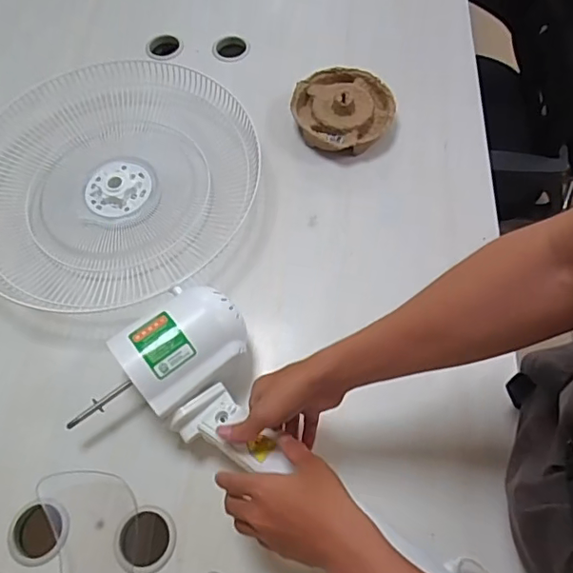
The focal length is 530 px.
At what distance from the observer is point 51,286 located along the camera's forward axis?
0.732 metres

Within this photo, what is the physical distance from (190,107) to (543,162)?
60.5 cm

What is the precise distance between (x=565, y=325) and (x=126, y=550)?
51.3 cm

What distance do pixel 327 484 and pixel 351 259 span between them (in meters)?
0.367

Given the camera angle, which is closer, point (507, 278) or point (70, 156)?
point (507, 278)

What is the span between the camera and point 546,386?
527 mm

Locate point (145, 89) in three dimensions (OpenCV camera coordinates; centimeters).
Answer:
(-23.2, -32.4, 86.8)

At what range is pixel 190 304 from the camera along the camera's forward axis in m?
0.641

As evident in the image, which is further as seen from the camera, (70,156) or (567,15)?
(567,15)

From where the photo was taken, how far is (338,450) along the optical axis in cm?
64.4

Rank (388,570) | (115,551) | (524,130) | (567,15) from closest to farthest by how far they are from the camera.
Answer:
(388,570)
(115,551)
(567,15)
(524,130)

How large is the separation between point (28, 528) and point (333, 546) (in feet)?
1.245

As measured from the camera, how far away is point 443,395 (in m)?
0.653

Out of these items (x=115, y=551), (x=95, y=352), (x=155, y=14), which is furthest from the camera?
(x=155, y=14)

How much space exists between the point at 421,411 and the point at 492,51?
0.957 metres

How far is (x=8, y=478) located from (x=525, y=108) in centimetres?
128.5

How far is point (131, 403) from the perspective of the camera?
26.41 inches

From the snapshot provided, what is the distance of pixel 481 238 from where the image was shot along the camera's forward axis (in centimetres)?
78.2

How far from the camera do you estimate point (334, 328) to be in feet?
2.402

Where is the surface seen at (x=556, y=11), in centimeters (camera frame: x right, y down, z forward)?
(59.5, -60.5, 114.7)

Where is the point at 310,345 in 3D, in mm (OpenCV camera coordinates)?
(33, 79, 719)

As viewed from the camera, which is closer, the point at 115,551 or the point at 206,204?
the point at 115,551

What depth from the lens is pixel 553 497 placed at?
47.4cm
